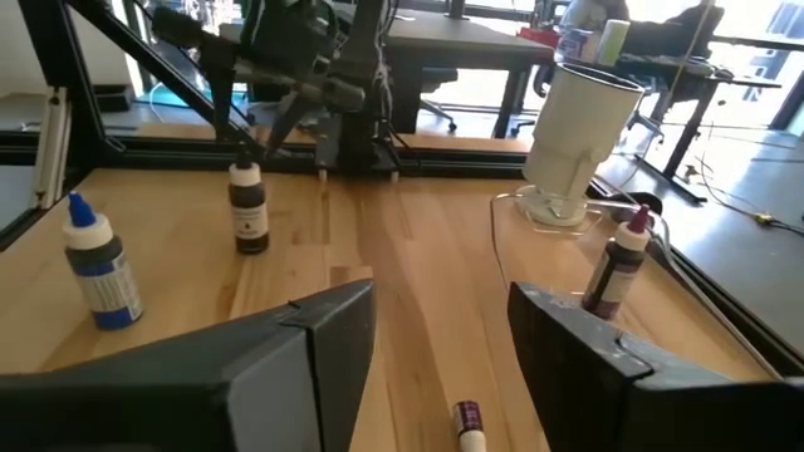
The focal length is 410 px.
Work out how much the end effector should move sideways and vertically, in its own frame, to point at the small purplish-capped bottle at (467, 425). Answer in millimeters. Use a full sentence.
In the tool frame, pointing the fingers straight at the small purplish-capped bottle at (467, 425) calls for a shift of 30 millimeters to the right and 171 millimeters down.
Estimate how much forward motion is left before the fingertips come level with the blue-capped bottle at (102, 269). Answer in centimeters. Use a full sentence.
To be level with the blue-capped bottle at (102, 269), the gripper must still advance 17.5 centimeters.
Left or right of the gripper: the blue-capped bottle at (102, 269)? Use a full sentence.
Relative to my fingers, the blue-capped bottle at (102, 269) is on my left.
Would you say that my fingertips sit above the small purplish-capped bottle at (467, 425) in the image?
Yes.
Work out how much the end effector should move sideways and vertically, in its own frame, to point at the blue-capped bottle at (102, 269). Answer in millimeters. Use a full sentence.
The in-plane displacement from the gripper axis to the blue-capped bottle at (102, 269) amounts to 241 millimeters to the left and 79 millimeters down.
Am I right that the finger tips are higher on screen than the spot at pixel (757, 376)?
Yes.
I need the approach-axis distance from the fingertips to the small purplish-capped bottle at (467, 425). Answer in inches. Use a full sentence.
Ignoring sideways offset, the small purplish-capped bottle at (467, 425) is ahead of the fingertips along the approach axis by 4.7 inches.
